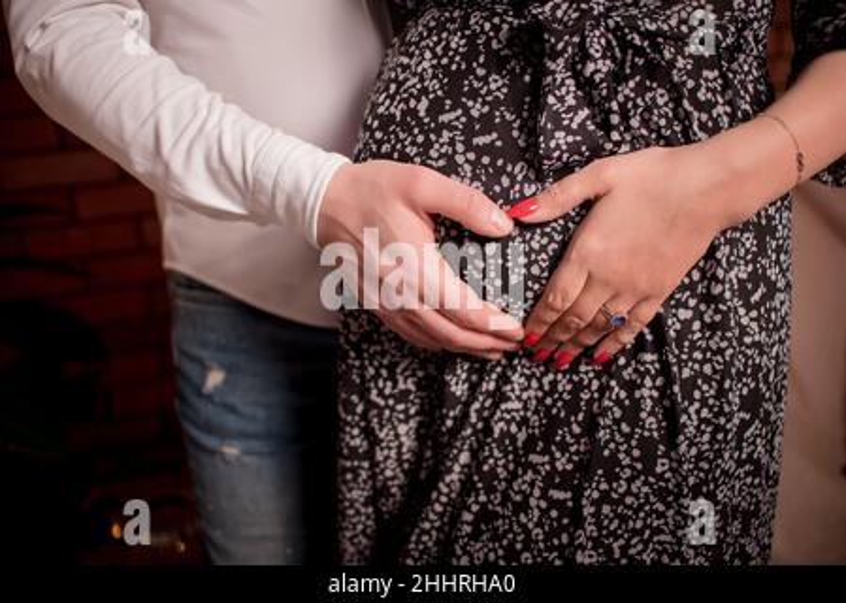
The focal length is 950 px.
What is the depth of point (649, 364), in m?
0.78
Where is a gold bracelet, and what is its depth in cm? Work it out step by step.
Pixel: (796, 146)
Opposite edges: (777, 115), (801, 179)
Size in the image = sqrt((801 - 777)**2 + (179 - 115)**2) = 68 px
True size ~ 5.5 cm
Depth = focal length * true size / size in the image = 950 * 5.5 / 68 = 76.8 cm
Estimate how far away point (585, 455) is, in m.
0.80
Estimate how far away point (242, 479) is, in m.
1.03
